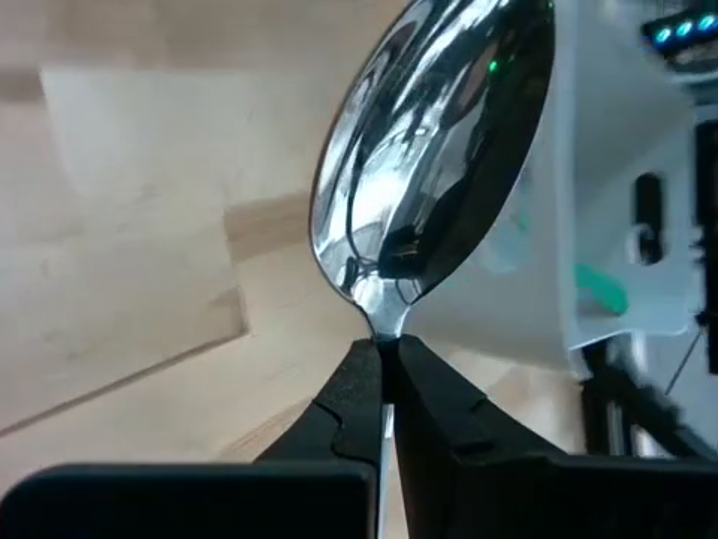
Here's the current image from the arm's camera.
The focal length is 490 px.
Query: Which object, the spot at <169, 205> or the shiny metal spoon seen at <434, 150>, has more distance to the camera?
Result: the spot at <169, 205>
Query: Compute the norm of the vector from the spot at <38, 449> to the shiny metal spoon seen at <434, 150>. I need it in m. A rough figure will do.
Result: approximately 0.12 m
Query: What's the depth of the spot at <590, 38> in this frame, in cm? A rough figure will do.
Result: approximately 21 cm
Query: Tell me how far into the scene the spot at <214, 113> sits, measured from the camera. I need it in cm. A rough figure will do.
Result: approximately 16 cm
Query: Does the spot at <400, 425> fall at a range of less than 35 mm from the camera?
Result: no
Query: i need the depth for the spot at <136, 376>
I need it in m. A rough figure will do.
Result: approximately 0.14 m
